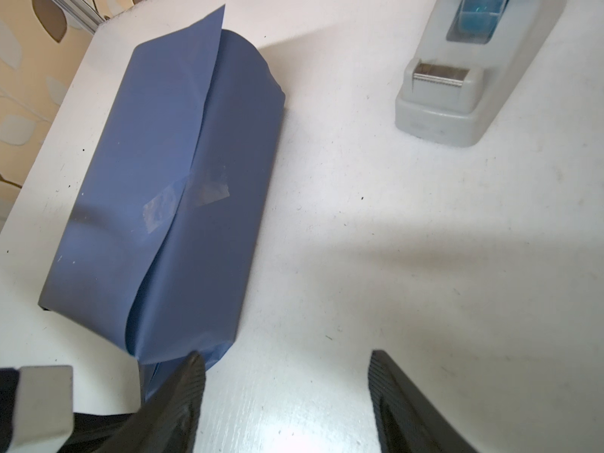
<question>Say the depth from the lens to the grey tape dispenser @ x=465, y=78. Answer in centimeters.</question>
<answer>Close to 12.7 cm.</answer>
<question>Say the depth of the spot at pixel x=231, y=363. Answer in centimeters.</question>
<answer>Close to 18.1 cm.</answer>
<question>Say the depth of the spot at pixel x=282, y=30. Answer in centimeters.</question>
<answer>Close to 26.1 cm.</answer>
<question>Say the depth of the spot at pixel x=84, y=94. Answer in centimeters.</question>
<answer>Close to 46.0 cm.</answer>
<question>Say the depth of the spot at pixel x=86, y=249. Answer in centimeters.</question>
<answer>Close to 16.0 cm.</answer>
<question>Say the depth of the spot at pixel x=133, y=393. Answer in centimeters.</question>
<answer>Close to 21.1 cm.</answer>
